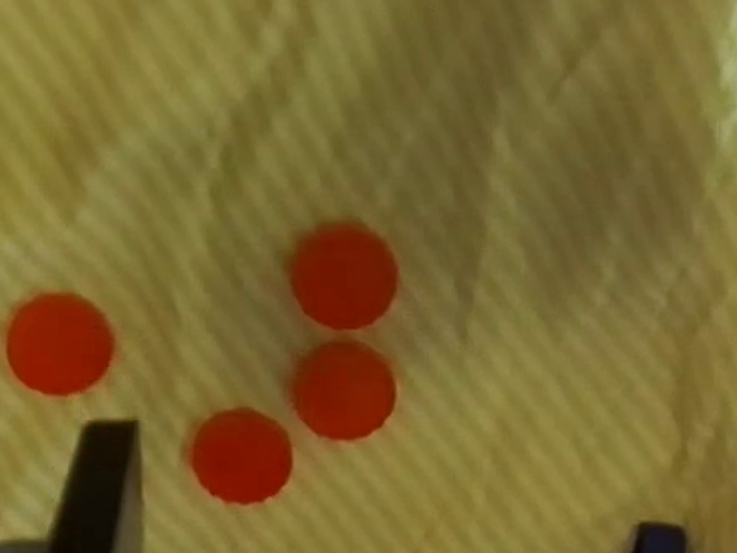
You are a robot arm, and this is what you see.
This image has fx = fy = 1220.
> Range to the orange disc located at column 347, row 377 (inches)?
14.9 in
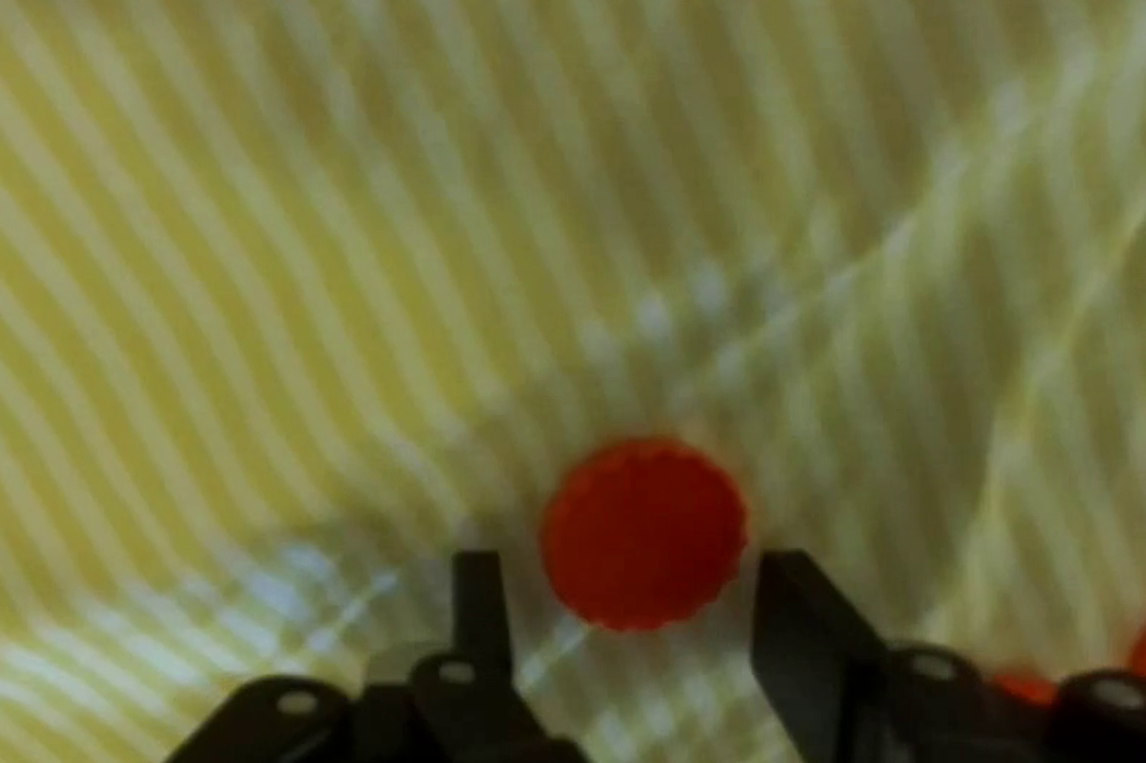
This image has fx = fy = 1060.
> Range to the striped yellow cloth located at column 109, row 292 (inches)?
5.8 in
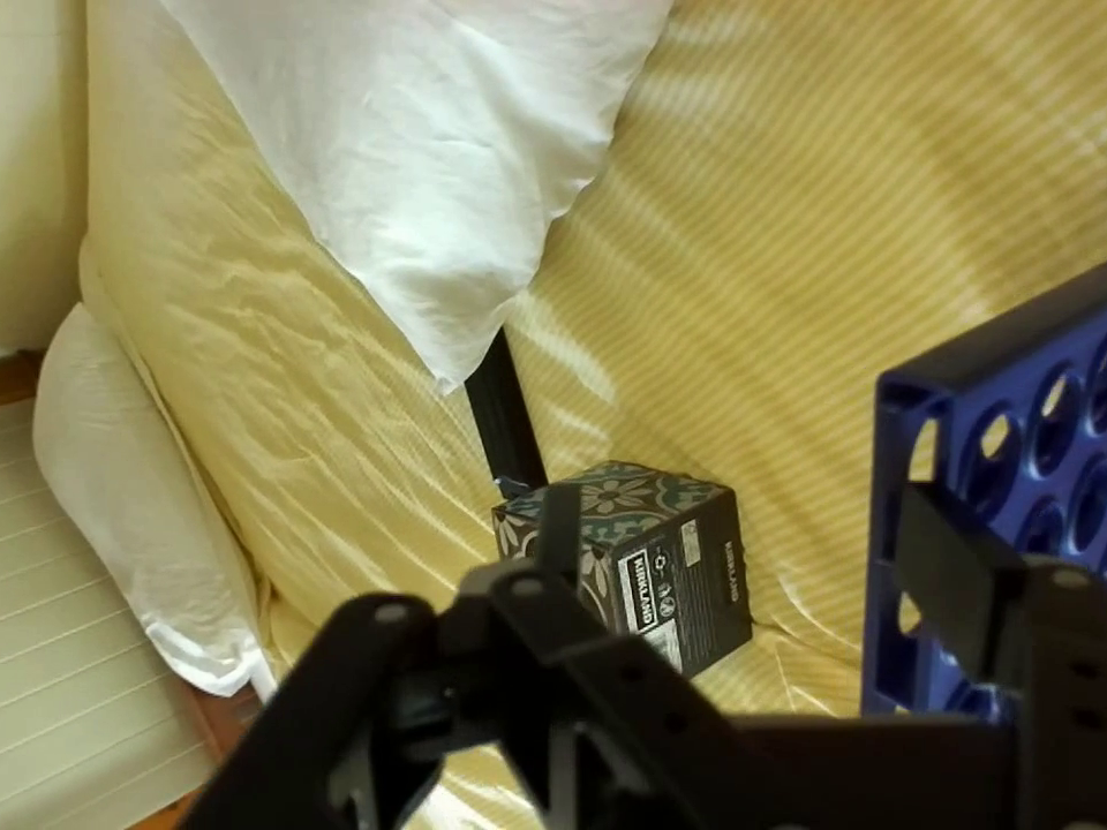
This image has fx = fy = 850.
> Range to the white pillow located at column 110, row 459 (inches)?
53.7 in
